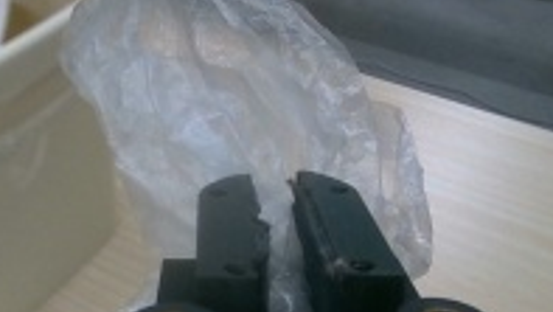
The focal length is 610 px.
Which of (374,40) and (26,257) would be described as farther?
(374,40)

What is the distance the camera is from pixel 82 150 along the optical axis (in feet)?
0.97

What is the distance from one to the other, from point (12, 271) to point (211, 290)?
0.24m

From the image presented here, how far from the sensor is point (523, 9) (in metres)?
2.28

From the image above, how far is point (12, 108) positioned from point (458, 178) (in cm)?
30.5

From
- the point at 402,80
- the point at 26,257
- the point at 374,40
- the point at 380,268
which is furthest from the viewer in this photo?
the point at 374,40

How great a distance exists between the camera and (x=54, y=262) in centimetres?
31.1

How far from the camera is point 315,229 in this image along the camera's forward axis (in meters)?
0.09

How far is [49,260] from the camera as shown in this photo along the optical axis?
12.03 inches

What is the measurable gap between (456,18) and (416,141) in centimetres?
184.6

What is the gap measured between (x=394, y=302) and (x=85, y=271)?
289 millimetres

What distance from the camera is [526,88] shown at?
1.84 meters

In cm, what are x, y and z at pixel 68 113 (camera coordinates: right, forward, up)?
(-9.6, 27.4, 1.9)

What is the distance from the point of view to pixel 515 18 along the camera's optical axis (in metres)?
2.21

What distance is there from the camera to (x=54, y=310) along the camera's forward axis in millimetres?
313

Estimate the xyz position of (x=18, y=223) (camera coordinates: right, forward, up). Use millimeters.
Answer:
(-120, 271, -31)

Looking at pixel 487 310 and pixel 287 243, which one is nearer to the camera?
pixel 287 243
